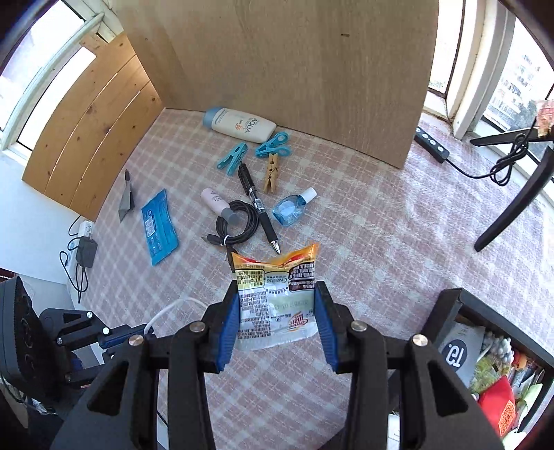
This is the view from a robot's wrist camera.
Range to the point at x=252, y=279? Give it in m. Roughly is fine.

Its depth is about 0.11 m.

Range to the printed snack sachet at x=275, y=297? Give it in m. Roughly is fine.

Its depth is about 0.11 m.

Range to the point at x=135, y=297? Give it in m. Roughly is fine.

Its depth is about 0.29 m.

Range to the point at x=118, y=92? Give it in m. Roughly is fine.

Its depth is about 0.32 m.

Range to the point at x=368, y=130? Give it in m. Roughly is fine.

Its depth is about 0.21 m.

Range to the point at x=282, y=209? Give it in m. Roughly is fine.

Its depth is about 0.24 m.

